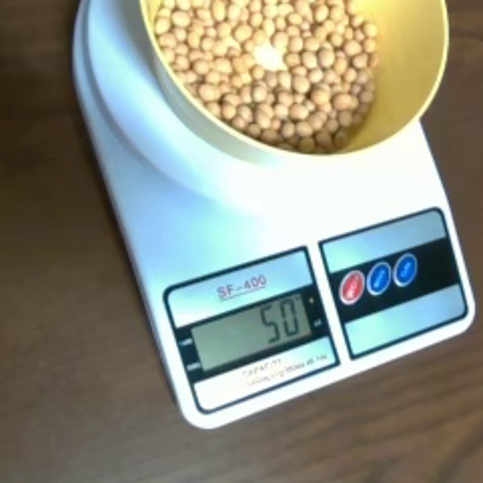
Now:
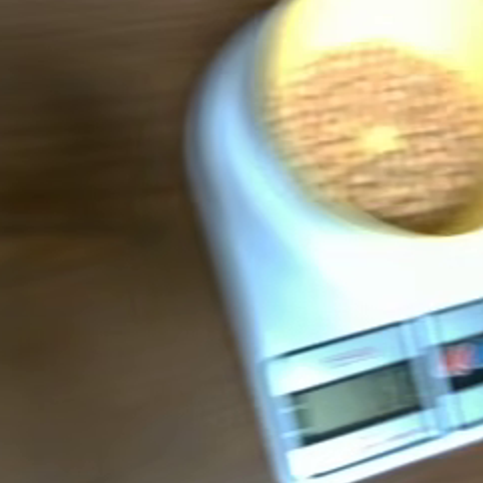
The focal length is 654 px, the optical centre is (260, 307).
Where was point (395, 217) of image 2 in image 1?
[283, 139]
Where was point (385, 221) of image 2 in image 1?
[274, 143]
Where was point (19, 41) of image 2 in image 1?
out of view
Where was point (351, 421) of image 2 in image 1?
[248, 353]
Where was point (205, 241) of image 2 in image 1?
[86, 172]
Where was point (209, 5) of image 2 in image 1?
out of view
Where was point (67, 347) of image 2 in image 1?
out of view
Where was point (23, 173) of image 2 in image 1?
out of view
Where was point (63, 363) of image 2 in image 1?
out of view
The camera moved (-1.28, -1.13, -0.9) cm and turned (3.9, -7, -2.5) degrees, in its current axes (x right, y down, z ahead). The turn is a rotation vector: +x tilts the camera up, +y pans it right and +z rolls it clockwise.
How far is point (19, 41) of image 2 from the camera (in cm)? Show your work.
Same point in image 1: out of view, so can't triangulate
Depth by eye ≈ 31.2 cm
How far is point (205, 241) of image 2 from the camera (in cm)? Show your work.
Same point in image 1: (86, 172)
Lens distortion: small
Without the rotation = (86, 172) rotated by (-3.9, 7, 2.5) degrees = (176, 215)
Disparity in x = 176 - 205 = -29 px
Pixels from centre = 176 - 260 = -84 px
Depth = (focal length × move right - pixels from centre × move ahead) / disparity = (654 × (-1.28) - (-84) × (-0.9)) / (-29) = (-837.12 - 75.6) / (-29) = -912.72 / (-29) = 31.5 cm
